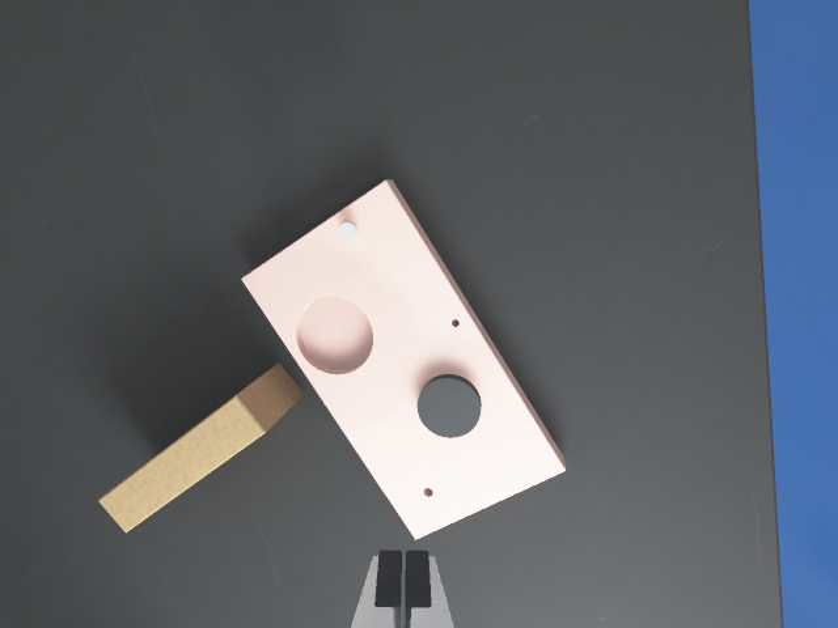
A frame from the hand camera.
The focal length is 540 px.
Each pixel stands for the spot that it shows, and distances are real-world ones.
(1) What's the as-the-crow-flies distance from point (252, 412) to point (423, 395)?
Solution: 3.4 inches
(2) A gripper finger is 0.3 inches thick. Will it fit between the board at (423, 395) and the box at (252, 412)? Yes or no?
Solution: yes
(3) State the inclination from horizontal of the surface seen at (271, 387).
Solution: 90°
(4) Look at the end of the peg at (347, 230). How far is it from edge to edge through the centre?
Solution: 0.3 inches
